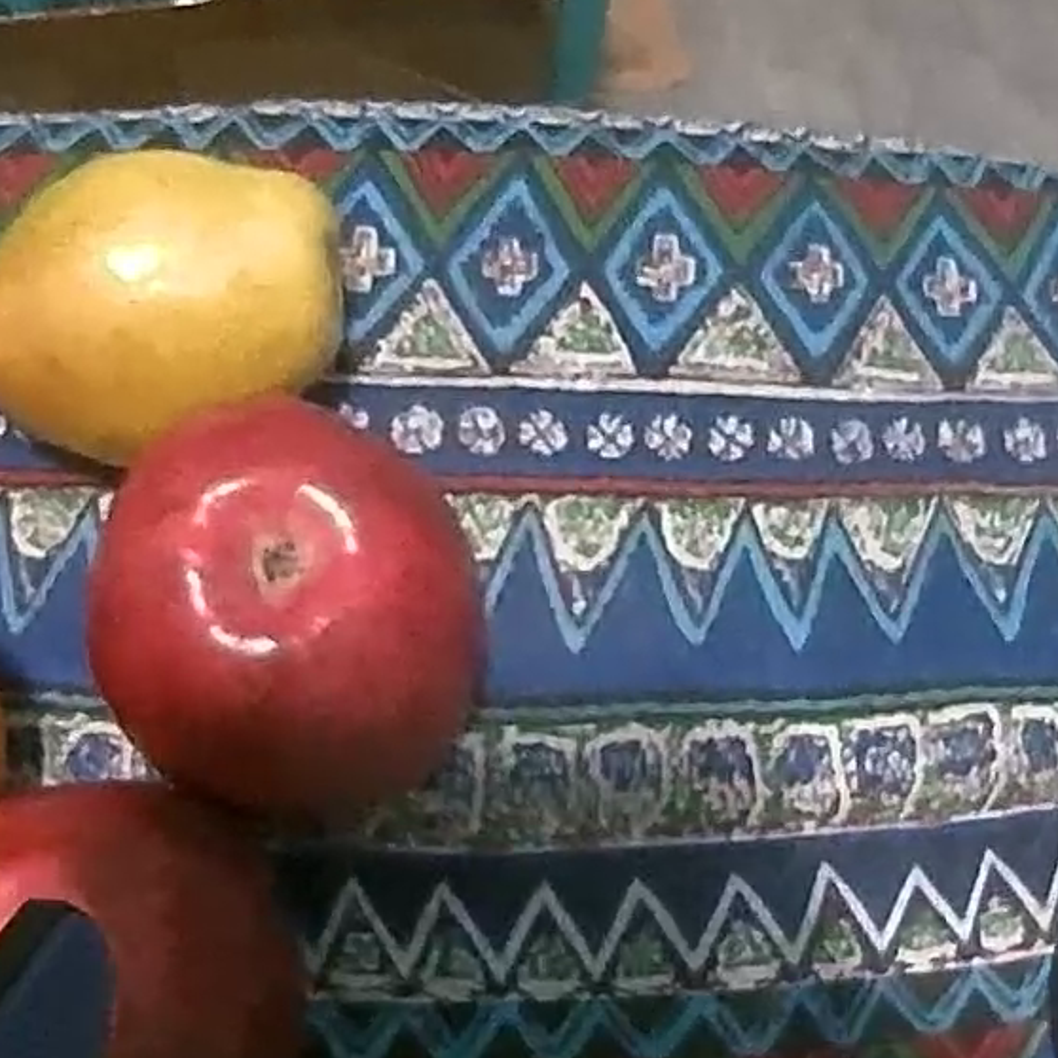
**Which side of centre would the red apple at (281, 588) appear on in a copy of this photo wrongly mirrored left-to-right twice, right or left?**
left

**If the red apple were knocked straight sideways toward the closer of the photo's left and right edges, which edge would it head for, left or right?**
left

